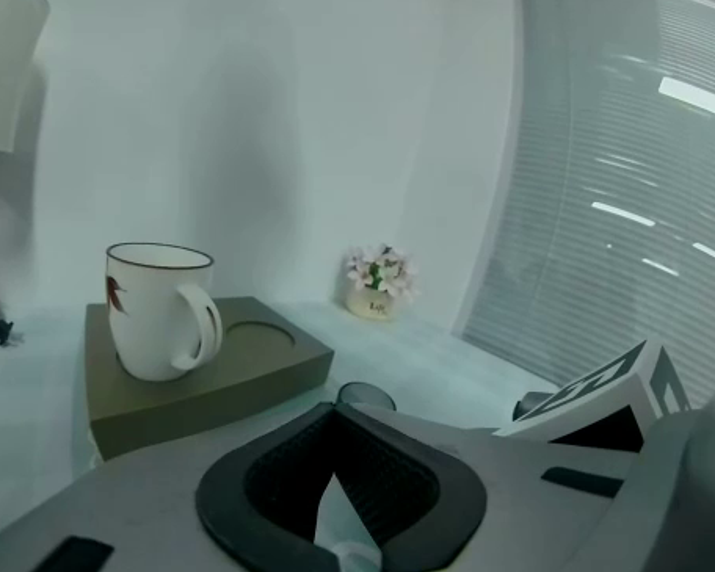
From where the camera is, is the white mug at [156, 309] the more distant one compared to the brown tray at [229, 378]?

nope

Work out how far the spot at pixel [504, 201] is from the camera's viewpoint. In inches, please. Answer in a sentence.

From the viewpoint of this photo, the spot at pixel [504, 201] is 23.6 inches away.

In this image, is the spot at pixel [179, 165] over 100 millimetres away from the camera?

yep

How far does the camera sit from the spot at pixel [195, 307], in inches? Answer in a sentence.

In this image, the depth of the spot at pixel [195, 307] is roughly 4.6 inches.

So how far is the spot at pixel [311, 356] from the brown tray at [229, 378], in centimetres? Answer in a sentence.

The spot at pixel [311, 356] and the brown tray at [229, 378] are 9.4 centimetres apart.

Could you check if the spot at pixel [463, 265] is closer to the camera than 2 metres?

yep

